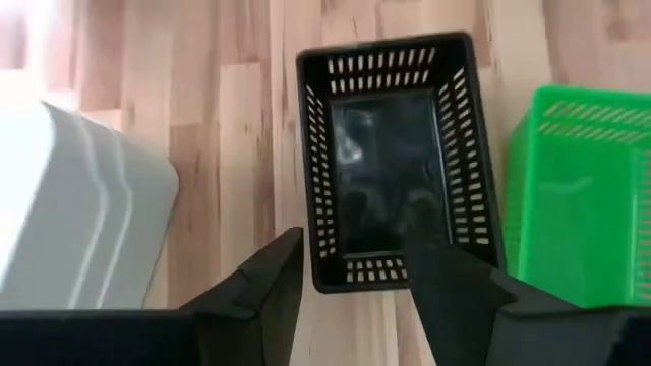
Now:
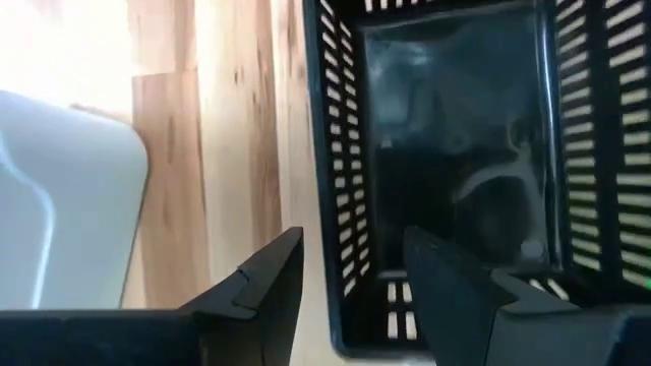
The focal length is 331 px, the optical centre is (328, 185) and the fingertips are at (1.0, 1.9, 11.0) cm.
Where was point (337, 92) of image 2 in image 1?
[315, 138]
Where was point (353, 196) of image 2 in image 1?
[325, 205]
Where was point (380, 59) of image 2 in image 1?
[342, 120]
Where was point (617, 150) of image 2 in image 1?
[470, 174]
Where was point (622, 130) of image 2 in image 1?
[468, 161]
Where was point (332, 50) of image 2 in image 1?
[312, 113]
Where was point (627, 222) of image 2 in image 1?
[476, 221]
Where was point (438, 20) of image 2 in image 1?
[376, 99]
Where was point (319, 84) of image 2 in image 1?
[306, 132]
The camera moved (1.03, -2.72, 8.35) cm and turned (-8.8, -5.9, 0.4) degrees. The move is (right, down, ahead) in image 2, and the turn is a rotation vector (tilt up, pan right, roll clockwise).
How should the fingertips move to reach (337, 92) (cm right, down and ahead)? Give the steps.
In image 1: (315, 138)
Lens distortion: small
Corrected for the turn = (315, 138) rotated by (8.8, 5.9, -0.4) degrees = (349, 84)
Parallax in x = 349 - 337 = 12 px
Pixels from centre = 349 - 328 = 21 px
Depth = (focal length * move right - pixels from centre * move ahead) / parallax = (331 * 1.03 - 21 * 8.35) / 12 = (340.93 - 175.35) / 12 = 165.58 / 12 = 13.8 cm
Right of the camera = (x - centre x) * depth / focal length = (337 - 328) * 13.8 / 331 = 0.4 cm
Down from the camera = (y - centre y) * depth / focal length = (92 - 185) * 13.8 / 331 = -3.9 cm
From the fingertips = (right, down, depth) - fingertips = (0.4, -3.9, 13.8) - (1.0, 1.9, 11.0) = (-0.6, -5.8, 2.8) cm
Would the fingertips close on that exact spot? no
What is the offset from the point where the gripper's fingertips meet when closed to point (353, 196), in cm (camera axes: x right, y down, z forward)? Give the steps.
In image 1: (325, 205)
Lens distortion: small
Corrected for the turn = (325, 205) rotated by (8.8, 5.9, -0.4) degrees = (359, 154)
Parallax in y = 154 - 196 = -42 px
Pixels from centre = 154 - 185 = -31 px
Depth = (focal length * move down - pixels from centre * move ahead) / parallax = (331 * (-2.72) - (-31) * 8.35) / (-42) = (-900.32 - (-258.85)) / (-42) = -641.47 / (-42) = 15.3 cm
Right of the camera = (x - centre x) * depth / focal length = (353 - 328) * 15.3 / 331 = 1.2 cm
Down from the camera = (y - centre y) * depth / focal length = (196 - 185) * 15.3 / 331 = 0.5 cm
From the fingertips = (right, down, depth) - fingertips = (1.2, 0.5, 15.3) - (1.0, 1.9, 11.0) = (0.2, -1.4, 4.3) cm
Would the fingertips close on that exact spot? no
